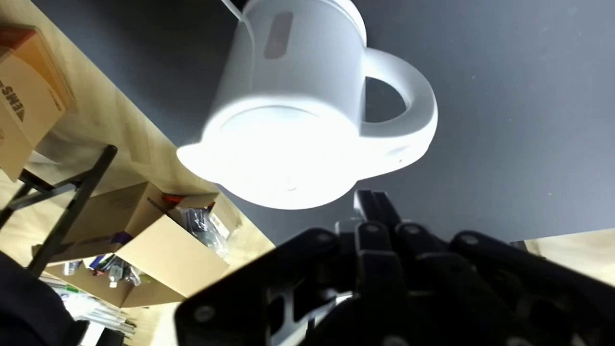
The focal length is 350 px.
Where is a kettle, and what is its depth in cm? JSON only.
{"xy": [297, 106], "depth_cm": 22.4}
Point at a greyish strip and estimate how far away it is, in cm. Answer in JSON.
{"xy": [278, 35], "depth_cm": 26.3}
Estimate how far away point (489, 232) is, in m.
0.626
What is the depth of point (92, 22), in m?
0.384
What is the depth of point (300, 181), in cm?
27.5
